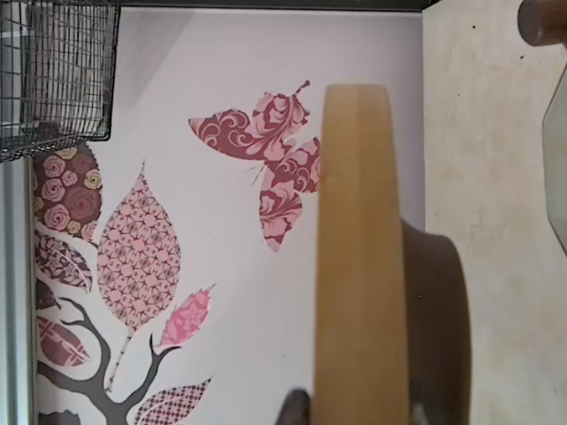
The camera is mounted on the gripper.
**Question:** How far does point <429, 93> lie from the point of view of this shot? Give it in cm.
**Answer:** 59.4 cm

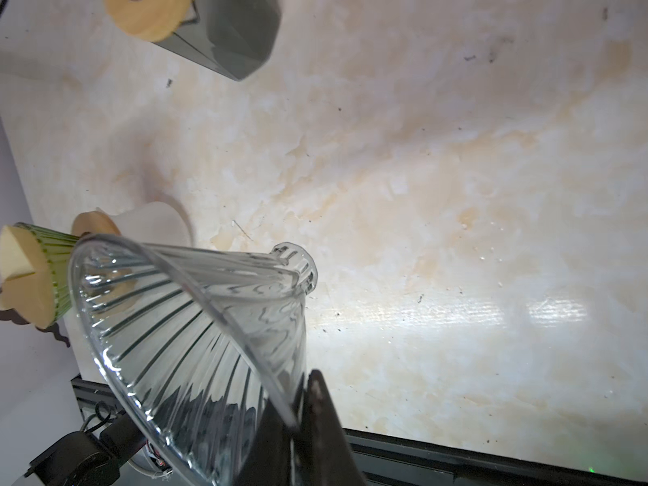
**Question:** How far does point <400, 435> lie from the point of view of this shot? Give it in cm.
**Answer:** 28.5 cm

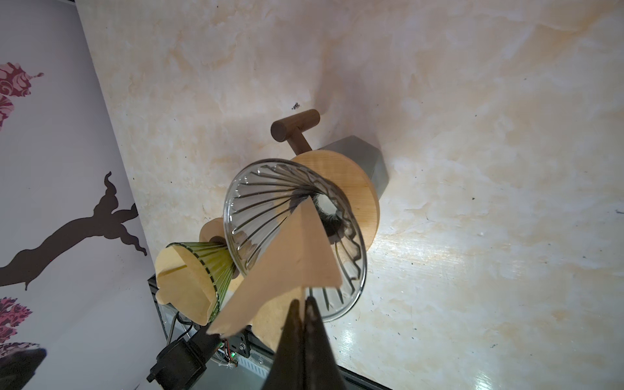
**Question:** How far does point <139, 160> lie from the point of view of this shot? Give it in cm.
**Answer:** 52.7 cm

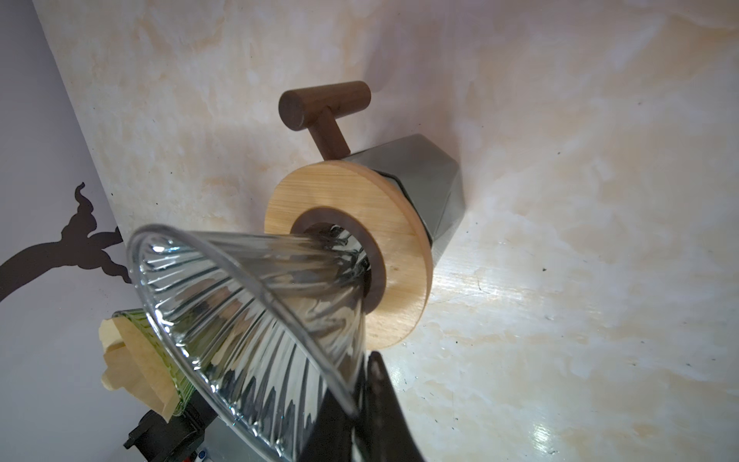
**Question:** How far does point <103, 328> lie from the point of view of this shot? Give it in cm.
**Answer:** 21.4 cm

